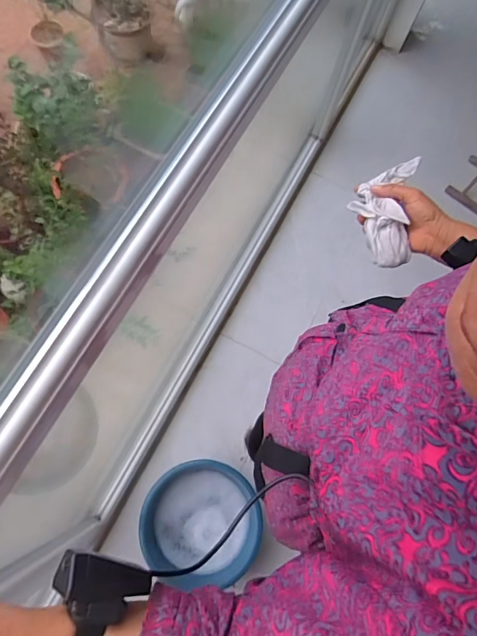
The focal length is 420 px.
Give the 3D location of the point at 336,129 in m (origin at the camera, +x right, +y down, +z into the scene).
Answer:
(0.442, -0.850, 1.908)

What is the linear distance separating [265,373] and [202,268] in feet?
1.58

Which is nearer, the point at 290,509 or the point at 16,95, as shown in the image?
the point at 290,509

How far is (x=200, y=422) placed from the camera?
1.49m

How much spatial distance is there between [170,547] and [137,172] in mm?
1369

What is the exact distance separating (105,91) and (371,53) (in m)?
1.27

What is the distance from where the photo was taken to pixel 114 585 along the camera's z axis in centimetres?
32.1

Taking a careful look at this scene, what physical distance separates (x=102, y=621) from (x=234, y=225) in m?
1.55

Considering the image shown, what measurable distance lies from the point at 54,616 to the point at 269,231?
63.16 inches

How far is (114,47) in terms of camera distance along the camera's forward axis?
2063 millimetres

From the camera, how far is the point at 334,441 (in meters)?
0.36

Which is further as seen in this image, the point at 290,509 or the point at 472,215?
the point at 472,215

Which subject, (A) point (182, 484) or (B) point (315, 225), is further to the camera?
(B) point (315, 225)

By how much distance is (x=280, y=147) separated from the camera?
1.80 meters

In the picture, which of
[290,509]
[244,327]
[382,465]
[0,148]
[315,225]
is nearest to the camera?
[382,465]

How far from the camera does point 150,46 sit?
2.21 m

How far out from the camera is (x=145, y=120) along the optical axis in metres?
1.67

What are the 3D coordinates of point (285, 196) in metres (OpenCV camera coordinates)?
(0.201, -0.521, 1.817)

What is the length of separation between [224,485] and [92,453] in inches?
17.70

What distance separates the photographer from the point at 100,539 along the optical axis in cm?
127.6

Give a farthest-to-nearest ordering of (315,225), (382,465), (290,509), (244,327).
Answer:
(315,225) → (244,327) → (290,509) → (382,465)

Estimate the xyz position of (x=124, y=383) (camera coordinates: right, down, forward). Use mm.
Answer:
(-401, 232, 1496)

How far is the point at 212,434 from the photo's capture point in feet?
4.86
